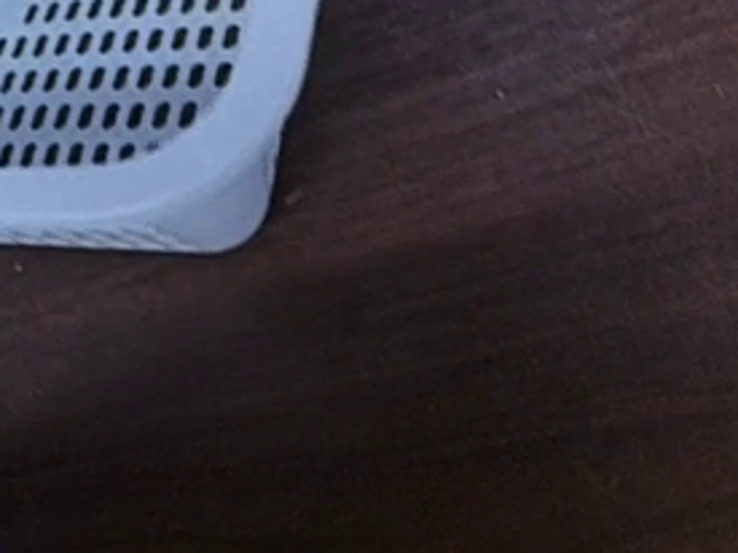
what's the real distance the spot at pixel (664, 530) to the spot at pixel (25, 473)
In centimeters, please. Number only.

18.2

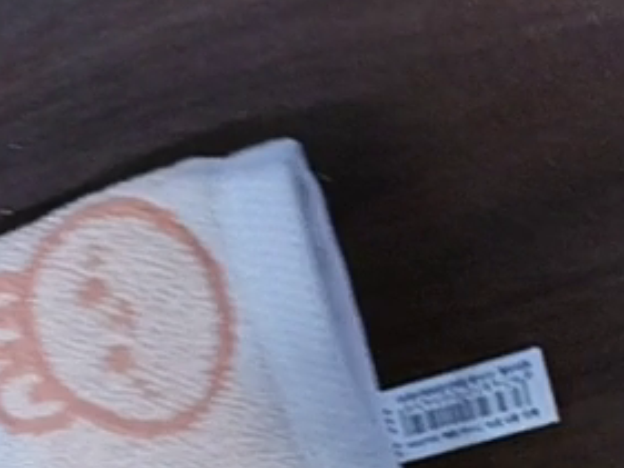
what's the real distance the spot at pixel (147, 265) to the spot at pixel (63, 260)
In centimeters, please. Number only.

2.0

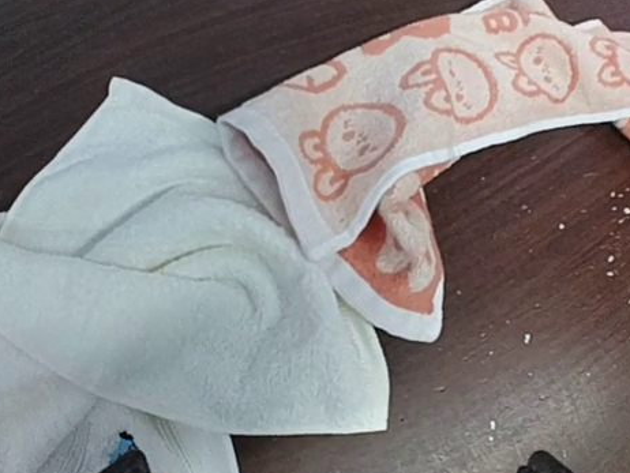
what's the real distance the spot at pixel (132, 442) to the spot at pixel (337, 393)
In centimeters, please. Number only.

9.6

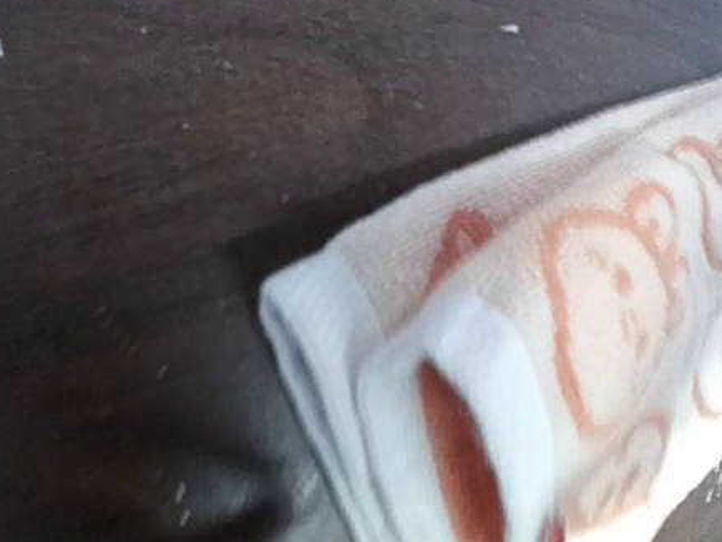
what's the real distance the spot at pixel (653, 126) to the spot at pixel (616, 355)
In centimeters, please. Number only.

8.2

